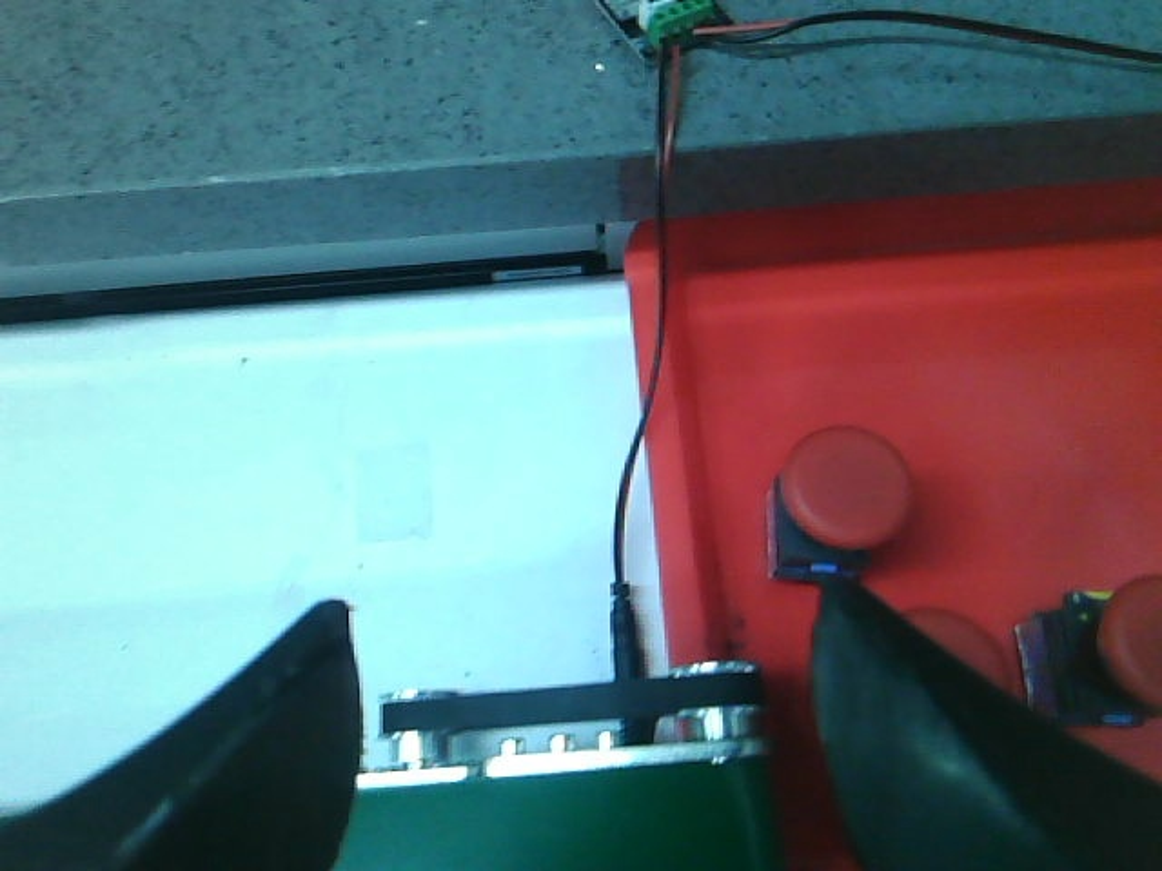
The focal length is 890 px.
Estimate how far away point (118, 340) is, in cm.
38.5
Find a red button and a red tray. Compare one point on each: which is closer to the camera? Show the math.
Red button: pixel (845, 481), depth ~ 26.3 cm
Red tray: pixel (983, 331), depth ~ 35.8 cm
Comparison: 26.3 < 35.8
Answer: red button
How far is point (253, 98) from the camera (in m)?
0.306
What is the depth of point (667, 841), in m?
0.238
